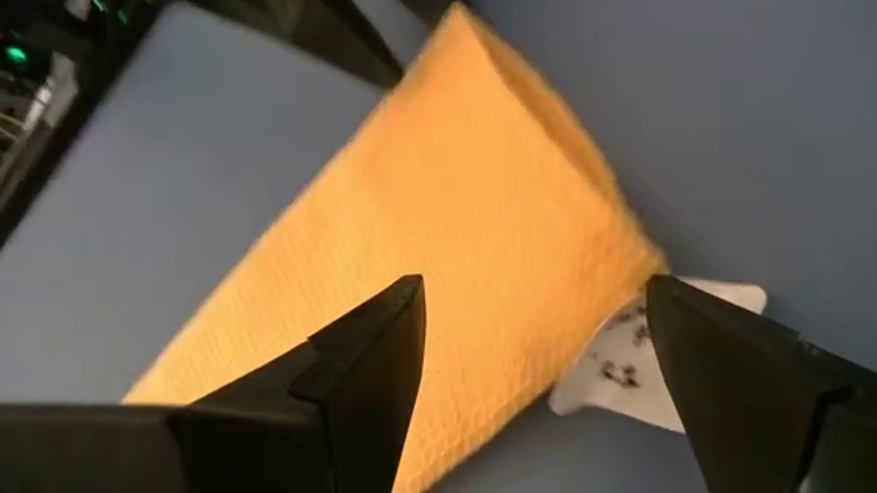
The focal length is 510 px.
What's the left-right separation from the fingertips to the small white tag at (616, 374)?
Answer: 1.9 cm to the right
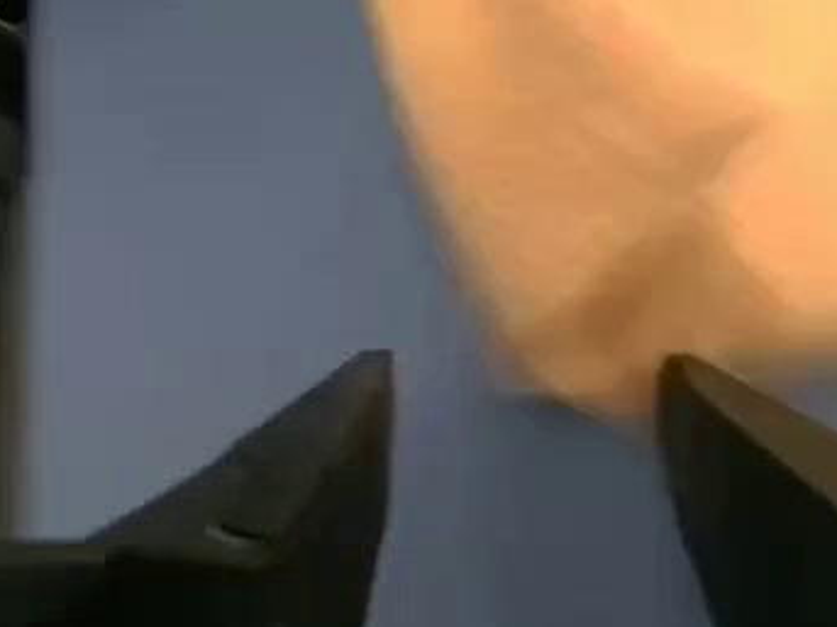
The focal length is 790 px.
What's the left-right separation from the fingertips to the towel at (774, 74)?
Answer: 4.1 cm to the right
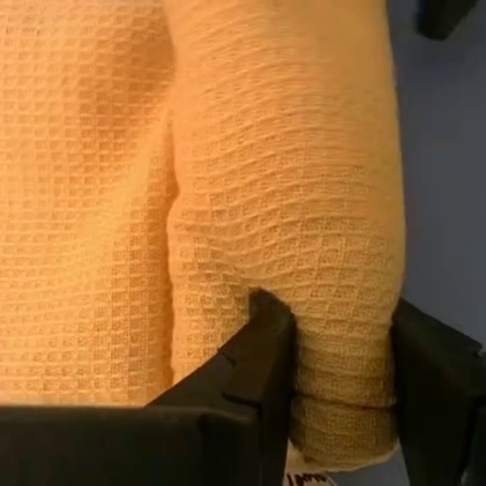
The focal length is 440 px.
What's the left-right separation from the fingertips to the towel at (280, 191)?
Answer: 1.3 cm to the left
